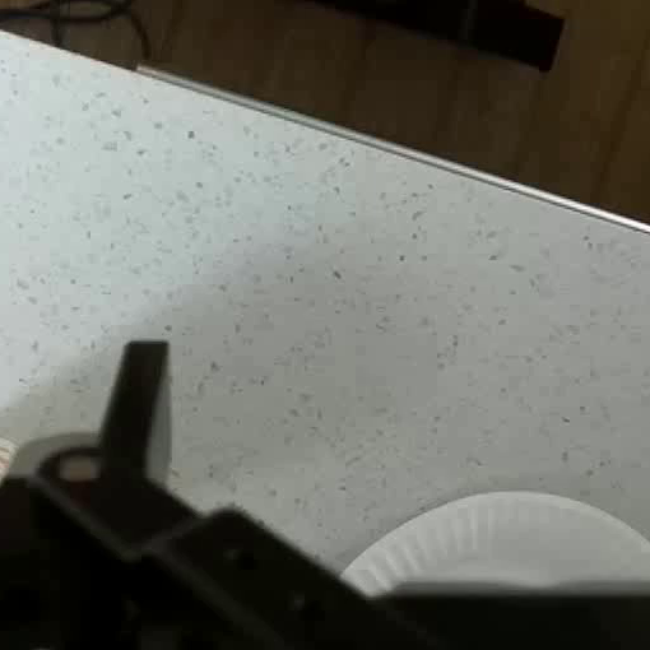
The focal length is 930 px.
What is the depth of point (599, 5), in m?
1.349
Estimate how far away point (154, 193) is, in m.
0.405
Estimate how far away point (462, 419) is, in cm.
43.8
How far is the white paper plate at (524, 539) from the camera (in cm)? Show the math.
Actual size ~ 13.6 cm
Edges: (372, 544), (646, 540)
Size in the image = sqrt((646 - 372)**2 + (544 - 540)**2) = 274 px
Distance from the camera = focal length * actual size / size in the image = 930 * 13.6 / 274 = 46.2 cm
